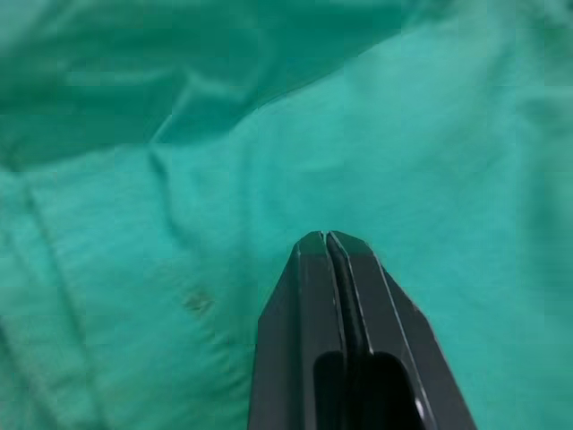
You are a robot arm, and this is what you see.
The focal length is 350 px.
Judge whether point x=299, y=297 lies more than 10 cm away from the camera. No
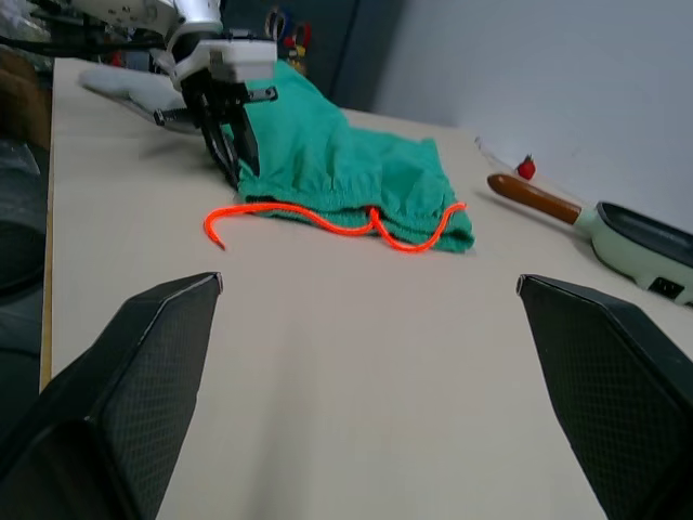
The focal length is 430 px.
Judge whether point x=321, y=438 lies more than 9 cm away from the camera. Yes
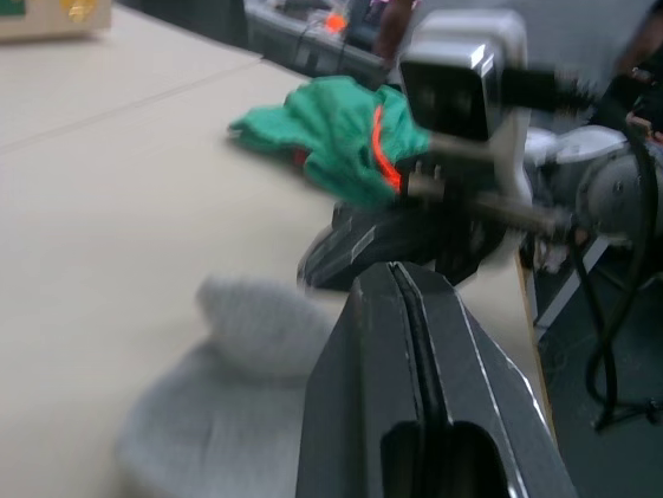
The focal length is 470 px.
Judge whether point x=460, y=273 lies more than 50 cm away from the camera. No
